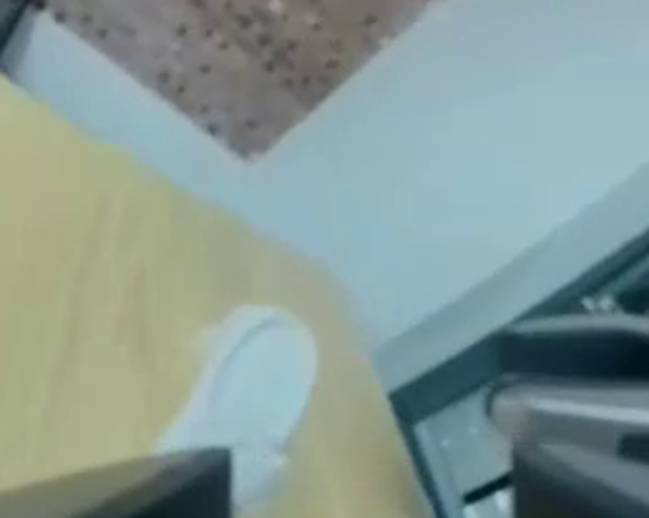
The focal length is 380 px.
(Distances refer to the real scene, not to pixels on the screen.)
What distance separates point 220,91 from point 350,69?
51.9 centimetres

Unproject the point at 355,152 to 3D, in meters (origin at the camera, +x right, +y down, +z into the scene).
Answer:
(0.096, -0.340, 1.179)

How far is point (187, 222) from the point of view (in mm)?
411

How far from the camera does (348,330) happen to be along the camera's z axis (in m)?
0.55

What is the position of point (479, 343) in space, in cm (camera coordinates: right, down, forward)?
(39.3, 21.8, 90.5)

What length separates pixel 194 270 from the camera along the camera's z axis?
0.37 meters

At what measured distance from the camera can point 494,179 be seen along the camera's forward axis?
2.586 feet

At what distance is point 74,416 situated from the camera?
0.20 metres

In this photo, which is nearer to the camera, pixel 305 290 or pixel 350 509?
pixel 350 509

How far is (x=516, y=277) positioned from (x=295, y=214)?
740 millimetres

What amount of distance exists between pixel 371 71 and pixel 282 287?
1.18 meters

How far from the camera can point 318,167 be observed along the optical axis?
128.9 cm

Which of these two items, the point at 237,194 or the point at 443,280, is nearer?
the point at 443,280

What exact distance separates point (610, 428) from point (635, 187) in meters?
0.73

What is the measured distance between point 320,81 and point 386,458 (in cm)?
141.0

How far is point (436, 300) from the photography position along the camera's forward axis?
761 millimetres

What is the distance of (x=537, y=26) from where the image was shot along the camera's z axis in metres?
0.90

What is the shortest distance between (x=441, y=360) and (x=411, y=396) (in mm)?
187

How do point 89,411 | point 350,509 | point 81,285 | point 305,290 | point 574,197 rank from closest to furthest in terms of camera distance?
point 89,411 < point 81,285 < point 350,509 < point 305,290 < point 574,197

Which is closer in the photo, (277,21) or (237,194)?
(277,21)

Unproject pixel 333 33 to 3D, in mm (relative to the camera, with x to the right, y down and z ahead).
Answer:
(16, -850, 1322)

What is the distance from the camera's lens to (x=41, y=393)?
0.20m

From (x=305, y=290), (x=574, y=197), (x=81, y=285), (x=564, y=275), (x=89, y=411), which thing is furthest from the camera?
(x=564, y=275)
